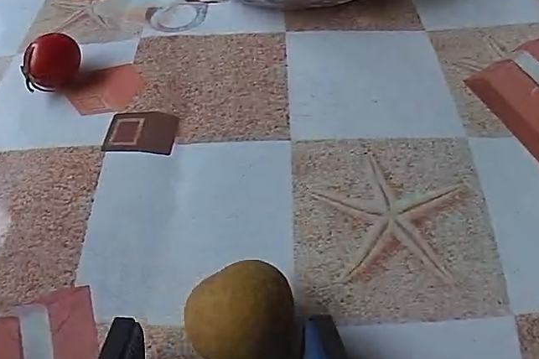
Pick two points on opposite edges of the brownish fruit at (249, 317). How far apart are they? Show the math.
True span ≈ 2.7 cm
Opposite edges: (184, 326), (296, 312)
Apparent span = √((296 - 184)² + (326 - 312)²) = 113 px
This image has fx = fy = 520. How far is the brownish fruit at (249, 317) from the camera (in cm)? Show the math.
Depth = focal length × true span / apparent span = 520 × 2.7 / 113 = 12.4 cm
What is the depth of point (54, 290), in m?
0.147
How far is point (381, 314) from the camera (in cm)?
13.1
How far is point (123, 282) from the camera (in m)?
0.147
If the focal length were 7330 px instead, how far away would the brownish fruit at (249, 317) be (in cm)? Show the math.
Depth = focal length × true span / apparent span = 7330 × 2.7 / 113 = 175.1 cm
